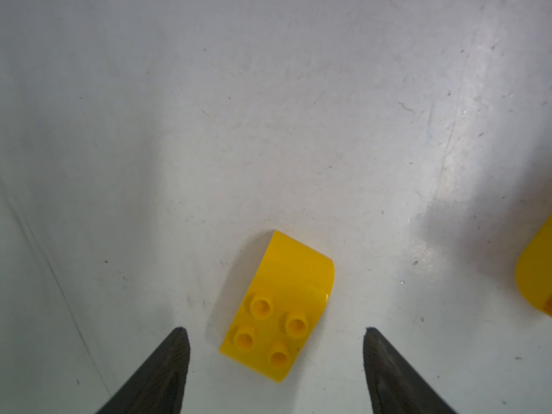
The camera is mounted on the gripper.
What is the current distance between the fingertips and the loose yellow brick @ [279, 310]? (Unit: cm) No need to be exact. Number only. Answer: 1
